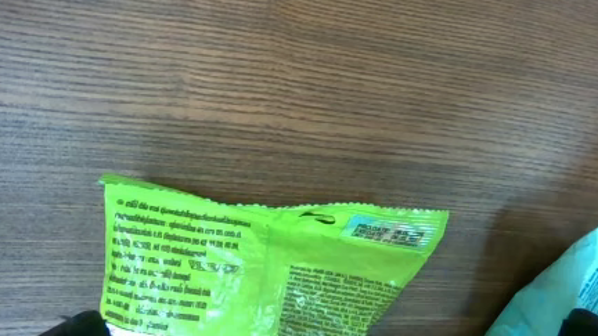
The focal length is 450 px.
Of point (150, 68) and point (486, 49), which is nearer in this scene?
point (150, 68)

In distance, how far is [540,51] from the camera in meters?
0.233

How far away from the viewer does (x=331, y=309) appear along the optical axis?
0.183 metres

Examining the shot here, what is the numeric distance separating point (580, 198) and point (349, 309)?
15.6cm

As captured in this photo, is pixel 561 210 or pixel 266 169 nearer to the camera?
pixel 266 169

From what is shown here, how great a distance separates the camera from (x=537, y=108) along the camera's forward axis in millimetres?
235

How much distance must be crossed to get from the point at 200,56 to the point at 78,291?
115 millimetres

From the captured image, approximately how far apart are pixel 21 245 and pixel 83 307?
0.036 m

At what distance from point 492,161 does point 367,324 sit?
110mm

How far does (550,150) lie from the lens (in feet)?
0.777

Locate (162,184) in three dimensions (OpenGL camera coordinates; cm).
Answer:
(-6.0, -0.7, -20.4)

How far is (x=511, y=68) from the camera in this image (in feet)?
0.757

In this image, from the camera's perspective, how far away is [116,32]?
0.198 meters

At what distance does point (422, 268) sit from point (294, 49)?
12.7 cm

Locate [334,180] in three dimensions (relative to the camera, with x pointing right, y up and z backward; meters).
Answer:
(0.017, -0.006, -0.217)

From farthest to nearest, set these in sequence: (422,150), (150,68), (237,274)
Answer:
(422,150) → (150,68) → (237,274)

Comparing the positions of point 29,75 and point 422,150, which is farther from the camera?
point 422,150

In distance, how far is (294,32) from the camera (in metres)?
0.211

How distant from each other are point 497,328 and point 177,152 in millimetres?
180

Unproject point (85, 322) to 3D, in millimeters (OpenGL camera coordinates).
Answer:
(-42, -30, -91)

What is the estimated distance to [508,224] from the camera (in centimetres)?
23.4

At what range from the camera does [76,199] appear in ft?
0.651

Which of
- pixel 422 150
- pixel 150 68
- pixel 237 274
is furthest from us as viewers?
pixel 422 150
